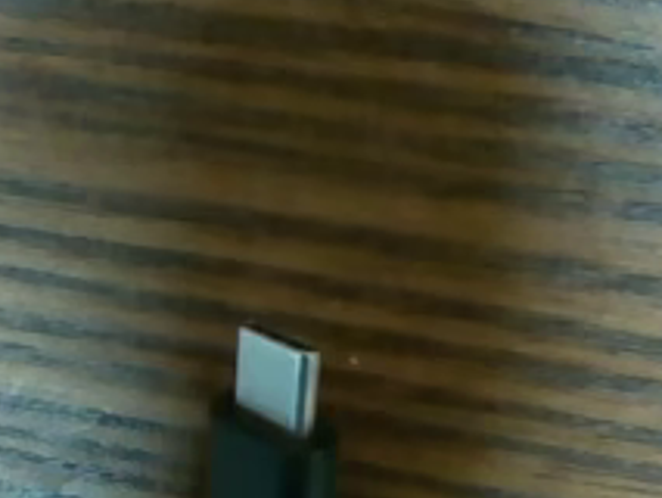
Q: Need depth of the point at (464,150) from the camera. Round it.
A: Maybe 8 cm.
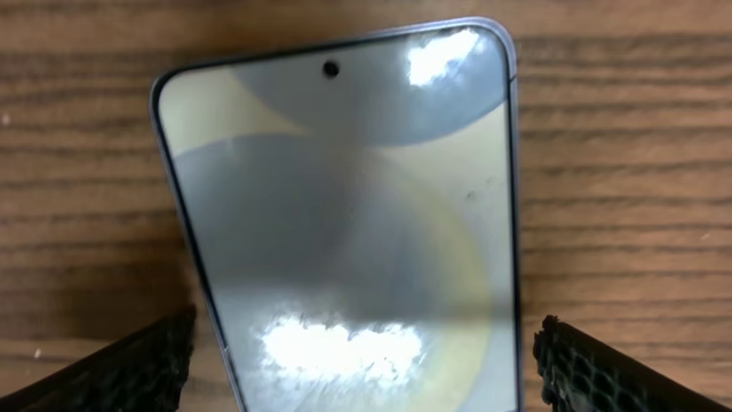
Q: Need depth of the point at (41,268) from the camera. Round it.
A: Maybe 9 cm.
